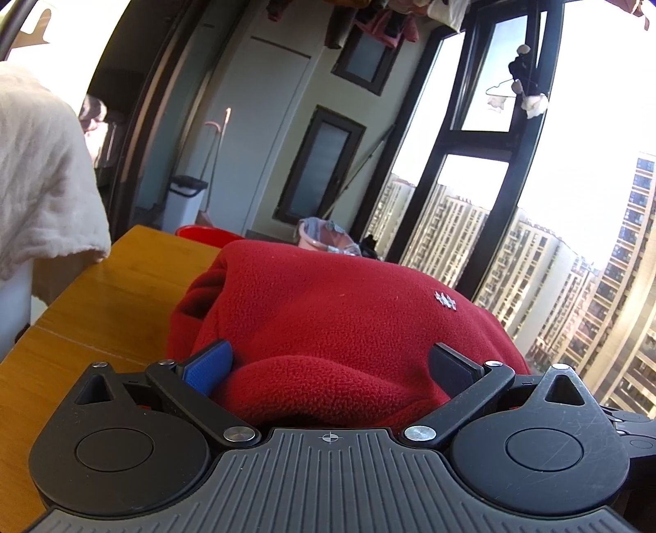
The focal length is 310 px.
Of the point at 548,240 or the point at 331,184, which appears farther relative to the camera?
the point at 331,184

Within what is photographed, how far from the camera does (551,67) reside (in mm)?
920

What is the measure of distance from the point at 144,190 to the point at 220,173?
1.976 ft

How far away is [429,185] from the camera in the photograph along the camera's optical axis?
1.855 m

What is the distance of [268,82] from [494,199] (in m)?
1.817

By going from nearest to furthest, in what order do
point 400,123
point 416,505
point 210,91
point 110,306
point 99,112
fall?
point 416,505 → point 110,306 → point 99,112 → point 210,91 → point 400,123

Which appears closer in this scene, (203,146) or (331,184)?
(203,146)

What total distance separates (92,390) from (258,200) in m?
2.420

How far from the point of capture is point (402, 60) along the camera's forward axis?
7.039ft

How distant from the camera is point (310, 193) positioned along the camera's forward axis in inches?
97.82

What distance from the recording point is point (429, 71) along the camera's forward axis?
2.091 meters

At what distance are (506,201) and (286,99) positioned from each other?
1756mm

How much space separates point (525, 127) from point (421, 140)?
3.591 feet

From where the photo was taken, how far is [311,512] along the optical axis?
0.044 m

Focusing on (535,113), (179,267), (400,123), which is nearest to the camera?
(179,267)

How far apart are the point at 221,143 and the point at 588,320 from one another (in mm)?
2280

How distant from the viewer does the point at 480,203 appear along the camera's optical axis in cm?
144.9

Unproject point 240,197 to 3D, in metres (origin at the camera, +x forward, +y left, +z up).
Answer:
(2.302, 0.695, 0.574)

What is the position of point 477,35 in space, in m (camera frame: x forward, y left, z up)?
(1.412, -0.995, 1.572)

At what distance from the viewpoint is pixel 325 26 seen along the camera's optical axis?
189.4cm

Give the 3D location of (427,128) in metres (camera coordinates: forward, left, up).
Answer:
(2.056, -0.747, 1.066)

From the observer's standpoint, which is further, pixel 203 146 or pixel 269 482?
pixel 203 146

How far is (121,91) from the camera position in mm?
1264
